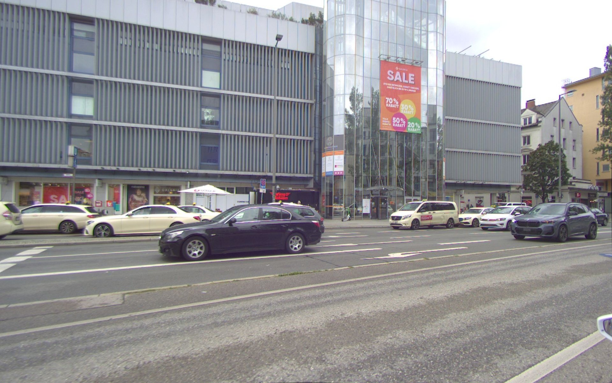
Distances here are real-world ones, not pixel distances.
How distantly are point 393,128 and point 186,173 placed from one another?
843 inches

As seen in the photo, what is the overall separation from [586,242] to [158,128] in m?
32.4

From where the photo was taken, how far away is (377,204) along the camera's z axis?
30.8 m

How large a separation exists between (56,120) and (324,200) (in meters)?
25.3

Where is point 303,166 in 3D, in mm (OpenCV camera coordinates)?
(-561, -2931, 34695)

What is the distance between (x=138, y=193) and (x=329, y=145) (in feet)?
65.7

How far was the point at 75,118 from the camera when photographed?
28720mm

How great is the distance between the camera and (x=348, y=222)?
22.8 m

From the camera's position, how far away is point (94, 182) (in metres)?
30.0

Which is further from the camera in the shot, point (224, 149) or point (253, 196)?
point (224, 149)

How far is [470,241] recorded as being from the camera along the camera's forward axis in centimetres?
1163

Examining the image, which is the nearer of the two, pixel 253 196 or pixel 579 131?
pixel 253 196

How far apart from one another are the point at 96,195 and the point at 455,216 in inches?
1248

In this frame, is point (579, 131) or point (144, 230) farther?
point (579, 131)

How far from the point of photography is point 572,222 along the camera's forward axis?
1365 centimetres

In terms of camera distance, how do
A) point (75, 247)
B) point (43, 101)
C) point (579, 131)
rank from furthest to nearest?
point (579, 131)
point (43, 101)
point (75, 247)

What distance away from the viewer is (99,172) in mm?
29303

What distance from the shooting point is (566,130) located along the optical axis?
57528mm

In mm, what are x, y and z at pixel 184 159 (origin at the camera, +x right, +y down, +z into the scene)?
(-12191, -3234, 30983)

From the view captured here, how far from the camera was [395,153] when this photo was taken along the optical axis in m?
32.0

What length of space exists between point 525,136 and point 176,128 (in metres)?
61.6

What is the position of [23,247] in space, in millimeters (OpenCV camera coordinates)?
(-8467, 1522, 9325)

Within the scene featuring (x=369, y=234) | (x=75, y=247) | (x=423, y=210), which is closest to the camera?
(x=75, y=247)
